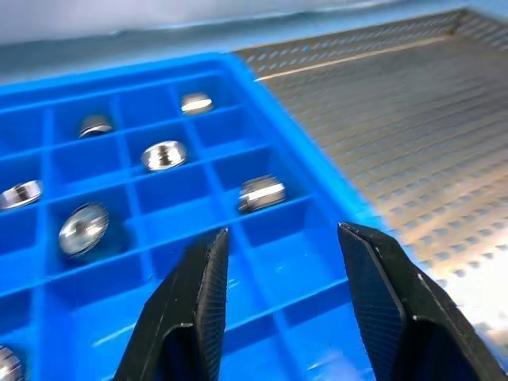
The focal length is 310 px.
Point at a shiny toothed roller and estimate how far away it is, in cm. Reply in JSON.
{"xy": [262, 192], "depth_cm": 20.3}
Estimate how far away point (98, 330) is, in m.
0.163
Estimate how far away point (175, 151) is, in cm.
23.1
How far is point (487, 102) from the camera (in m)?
0.363
